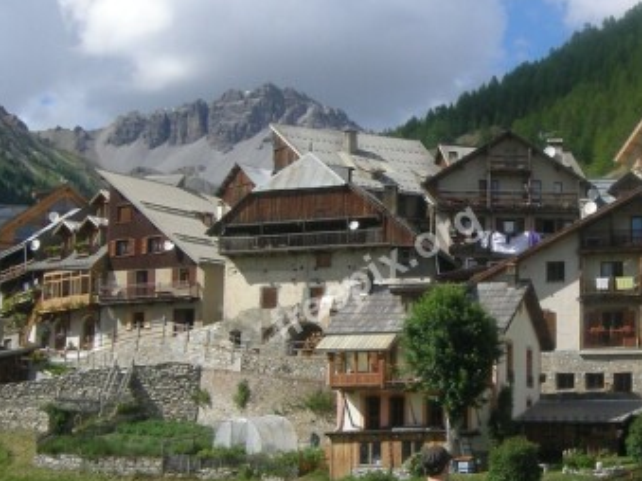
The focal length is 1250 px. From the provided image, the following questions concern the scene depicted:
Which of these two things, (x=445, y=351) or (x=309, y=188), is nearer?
(x=445, y=351)

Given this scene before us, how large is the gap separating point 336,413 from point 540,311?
10485 mm

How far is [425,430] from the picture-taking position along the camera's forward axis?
4577 centimetres

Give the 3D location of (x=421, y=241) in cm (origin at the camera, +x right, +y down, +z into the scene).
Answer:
(537, 6, 6681)

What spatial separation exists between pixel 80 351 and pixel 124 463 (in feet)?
81.3

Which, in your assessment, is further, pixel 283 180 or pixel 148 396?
pixel 283 180

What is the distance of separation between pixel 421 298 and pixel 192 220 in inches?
1319

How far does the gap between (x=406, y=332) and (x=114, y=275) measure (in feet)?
106

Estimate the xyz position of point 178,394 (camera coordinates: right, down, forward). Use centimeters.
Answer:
(-648, 708, 5756)

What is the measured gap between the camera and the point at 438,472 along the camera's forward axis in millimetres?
11955

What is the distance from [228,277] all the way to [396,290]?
2205 centimetres

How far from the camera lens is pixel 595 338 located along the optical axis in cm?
5448

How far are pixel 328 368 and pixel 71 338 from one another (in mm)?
29908

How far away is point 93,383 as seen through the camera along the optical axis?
59.1 metres

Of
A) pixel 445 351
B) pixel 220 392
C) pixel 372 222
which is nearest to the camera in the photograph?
pixel 445 351

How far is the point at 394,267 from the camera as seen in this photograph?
6549cm

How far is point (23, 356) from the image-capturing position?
7143cm

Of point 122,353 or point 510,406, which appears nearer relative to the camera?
point 510,406

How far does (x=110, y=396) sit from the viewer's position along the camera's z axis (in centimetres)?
5784

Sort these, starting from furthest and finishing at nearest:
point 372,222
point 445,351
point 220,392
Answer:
point 372,222 > point 220,392 > point 445,351

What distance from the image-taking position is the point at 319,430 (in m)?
50.9

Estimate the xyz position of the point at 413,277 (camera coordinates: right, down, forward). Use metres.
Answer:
(4.61, 1.84, 62.04)

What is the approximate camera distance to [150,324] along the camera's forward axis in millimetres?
70760
